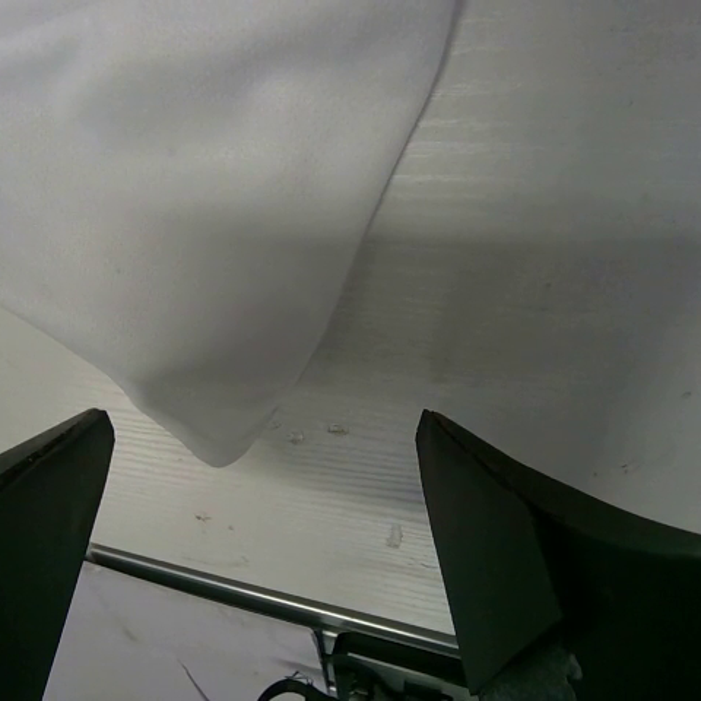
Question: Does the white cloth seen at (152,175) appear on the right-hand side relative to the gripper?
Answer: nope

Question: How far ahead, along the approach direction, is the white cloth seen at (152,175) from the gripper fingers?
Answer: Something like 0.040 metres.

